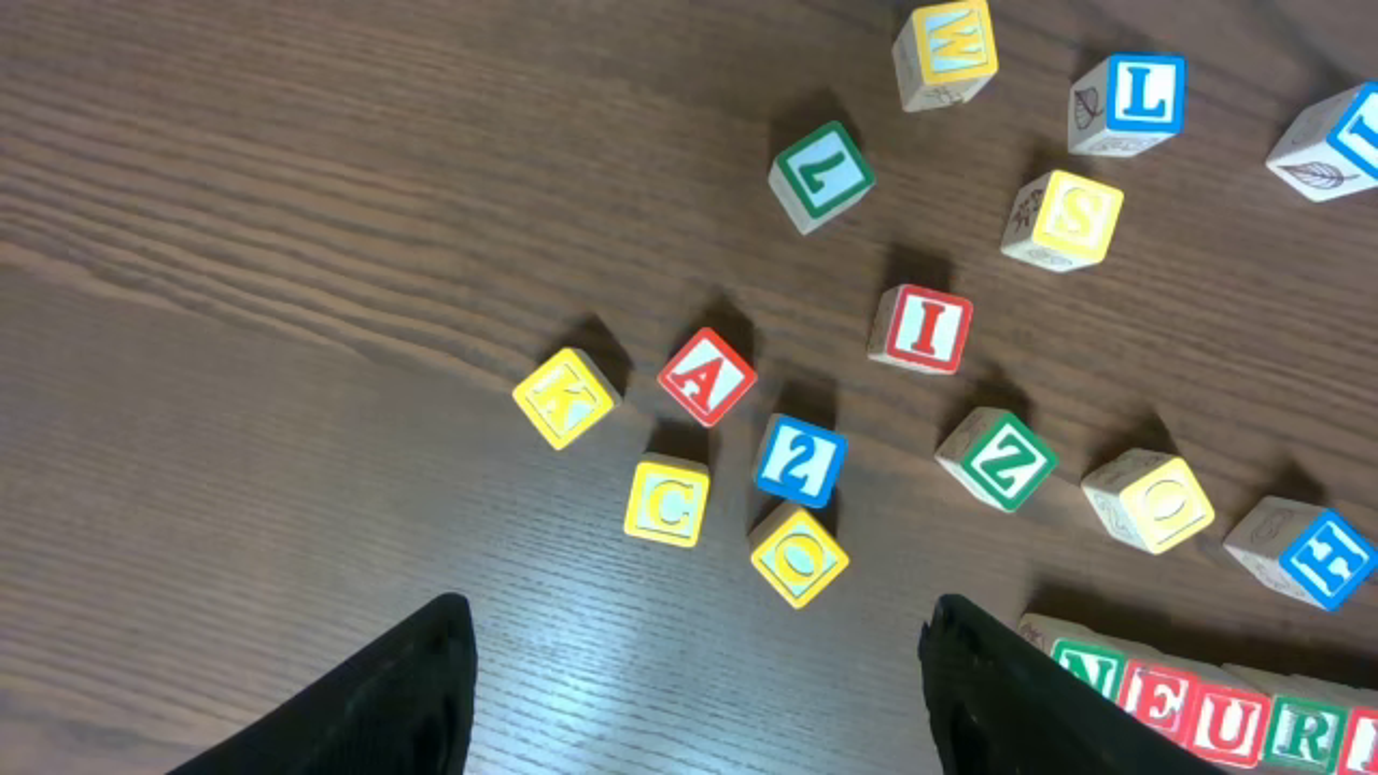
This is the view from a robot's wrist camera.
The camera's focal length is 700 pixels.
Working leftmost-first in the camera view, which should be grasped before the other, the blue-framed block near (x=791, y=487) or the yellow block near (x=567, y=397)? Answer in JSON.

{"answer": "the yellow block"}

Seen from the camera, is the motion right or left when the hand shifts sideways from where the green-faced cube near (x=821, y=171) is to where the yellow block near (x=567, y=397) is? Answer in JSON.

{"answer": "left"}

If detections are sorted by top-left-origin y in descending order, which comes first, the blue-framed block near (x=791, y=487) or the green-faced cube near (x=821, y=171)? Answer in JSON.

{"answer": "the blue-framed block"}

